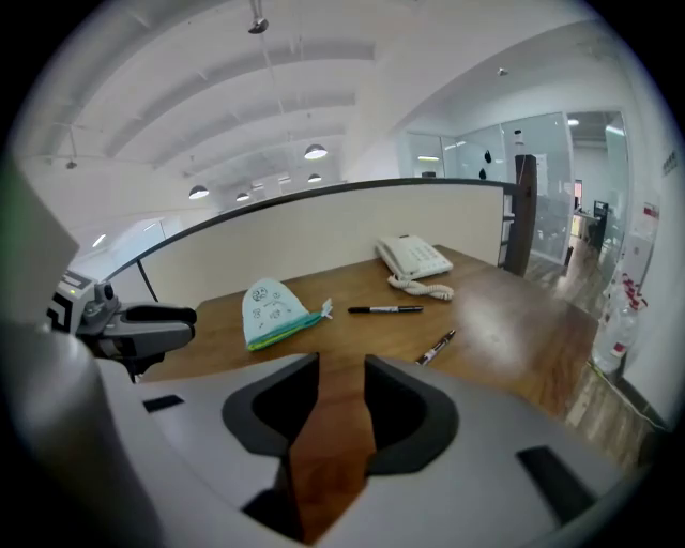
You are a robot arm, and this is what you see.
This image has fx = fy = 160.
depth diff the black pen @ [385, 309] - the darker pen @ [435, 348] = 103 millimeters
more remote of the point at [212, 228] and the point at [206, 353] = the point at [212, 228]
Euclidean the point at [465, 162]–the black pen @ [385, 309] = 4544 millimeters
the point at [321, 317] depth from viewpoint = 328 millimeters
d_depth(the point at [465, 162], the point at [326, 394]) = 2593 millimeters
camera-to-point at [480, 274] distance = 365 millimeters
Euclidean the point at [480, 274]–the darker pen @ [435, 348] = 304 millimeters
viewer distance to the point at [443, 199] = 567 millimeters
